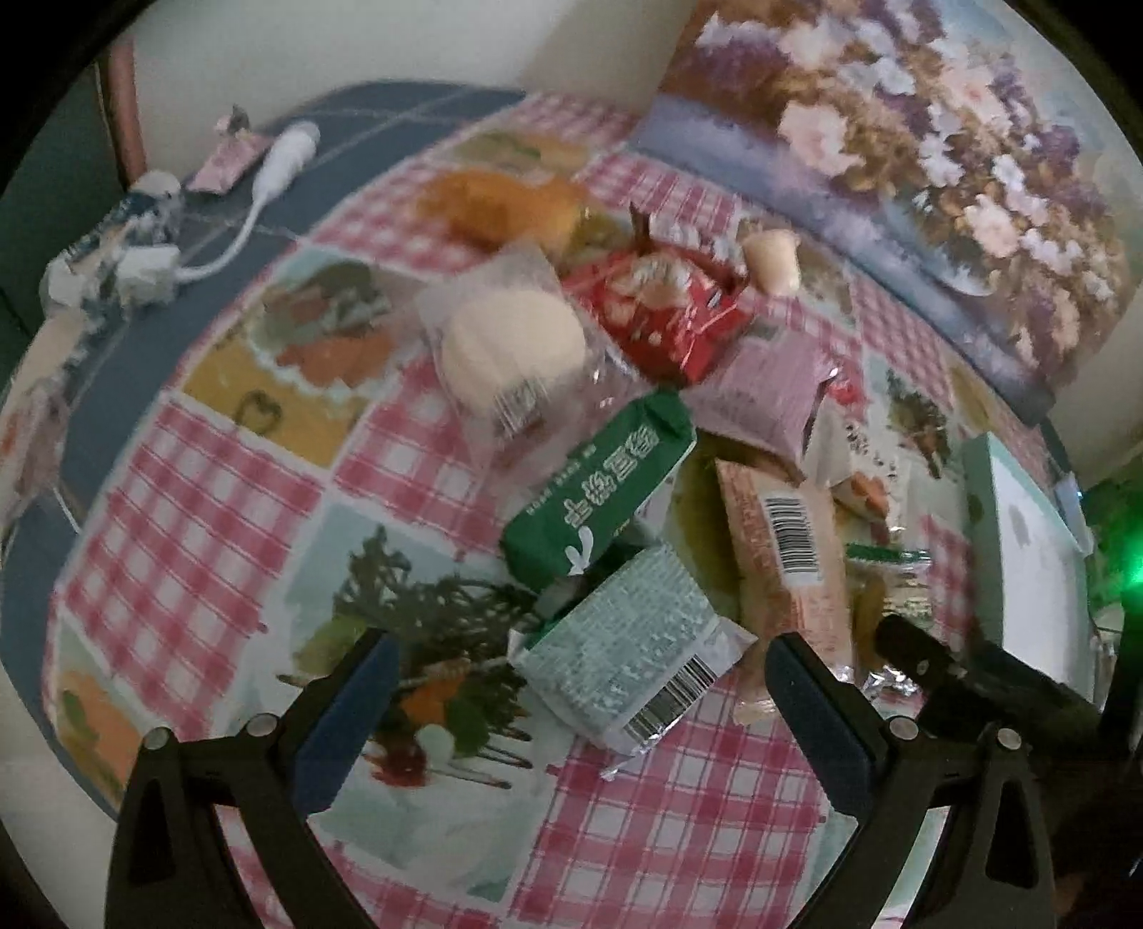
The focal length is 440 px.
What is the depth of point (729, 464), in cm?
17.1
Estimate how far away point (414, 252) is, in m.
0.211
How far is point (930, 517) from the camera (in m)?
0.221
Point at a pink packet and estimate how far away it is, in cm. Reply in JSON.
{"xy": [786, 564], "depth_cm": 14.6}
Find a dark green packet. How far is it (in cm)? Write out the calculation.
Pixel: (608, 479)
Endpoints: (515, 580), (684, 403)
Size in pixels = √((684 - 515)² + (580 - 403)²) = 245 px
Real size ≈ 7.8 cm
Depth = focal length × real size / size in pixels = 440 × 7.8 / 245 = 14.0 cm
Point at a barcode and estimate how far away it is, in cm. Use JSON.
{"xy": [671, 700], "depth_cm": 12.6}
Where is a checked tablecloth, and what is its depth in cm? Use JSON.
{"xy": [213, 500], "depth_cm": 14.1}
